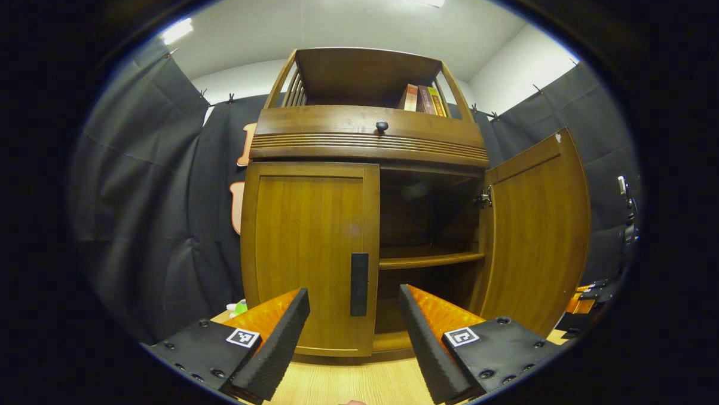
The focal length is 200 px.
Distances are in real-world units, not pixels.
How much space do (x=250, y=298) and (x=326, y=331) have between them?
0.604ft

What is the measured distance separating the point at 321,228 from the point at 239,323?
281mm

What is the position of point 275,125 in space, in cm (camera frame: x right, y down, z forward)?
(-18.5, -19.3, 36.3)

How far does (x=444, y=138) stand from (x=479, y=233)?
10.94 inches

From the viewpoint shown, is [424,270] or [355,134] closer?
[355,134]

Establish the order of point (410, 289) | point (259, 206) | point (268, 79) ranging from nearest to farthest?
point (410, 289)
point (259, 206)
point (268, 79)

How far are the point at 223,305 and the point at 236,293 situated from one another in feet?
0.45

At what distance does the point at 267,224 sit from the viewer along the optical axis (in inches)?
13.57

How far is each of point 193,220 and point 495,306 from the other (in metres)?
1.29

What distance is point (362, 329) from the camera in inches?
13.08

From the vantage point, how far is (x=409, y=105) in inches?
21.78

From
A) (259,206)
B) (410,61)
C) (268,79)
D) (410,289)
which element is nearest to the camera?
(410,289)

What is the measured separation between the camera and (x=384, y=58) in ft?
1.74

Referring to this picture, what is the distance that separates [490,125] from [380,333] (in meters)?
1.37

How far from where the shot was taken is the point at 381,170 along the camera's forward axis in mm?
386

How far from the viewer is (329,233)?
35.3 cm

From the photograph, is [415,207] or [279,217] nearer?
[279,217]

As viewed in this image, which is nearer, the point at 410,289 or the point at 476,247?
the point at 410,289

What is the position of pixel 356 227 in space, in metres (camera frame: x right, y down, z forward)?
(-0.005, 0.054, 0.357)

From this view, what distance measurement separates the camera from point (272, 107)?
42.7cm

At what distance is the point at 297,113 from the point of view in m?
0.37

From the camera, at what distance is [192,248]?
27.59 inches

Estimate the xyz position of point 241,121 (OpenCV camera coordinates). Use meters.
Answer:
(-0.717, -0.563, 0.908)
